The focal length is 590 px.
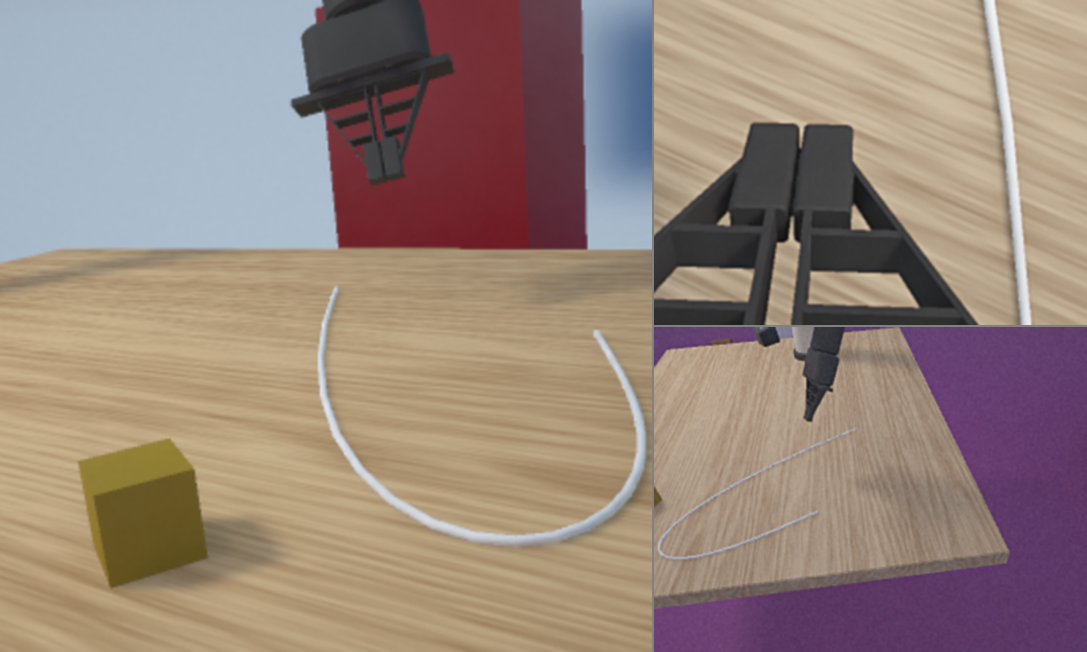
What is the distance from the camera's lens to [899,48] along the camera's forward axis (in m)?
0.222

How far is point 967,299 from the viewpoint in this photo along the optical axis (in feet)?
0.794

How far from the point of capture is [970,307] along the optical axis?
24.3 cm

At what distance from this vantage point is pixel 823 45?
22.6 cm
